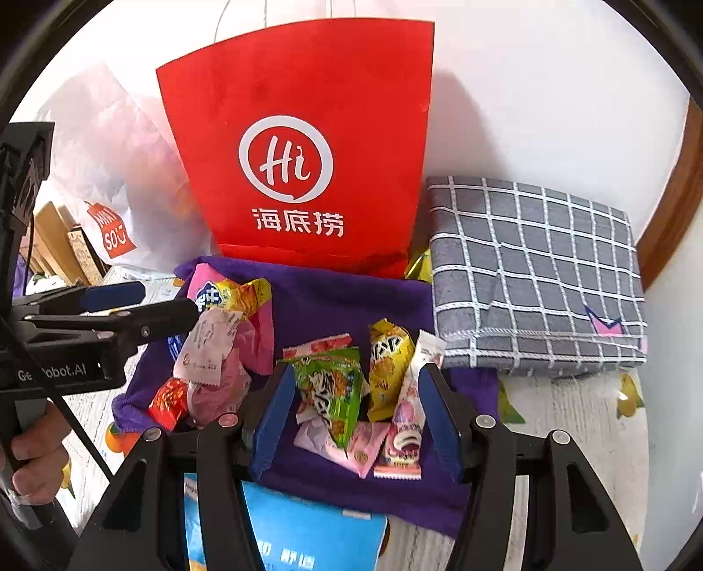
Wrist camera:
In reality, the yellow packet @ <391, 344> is 28 mm wide.
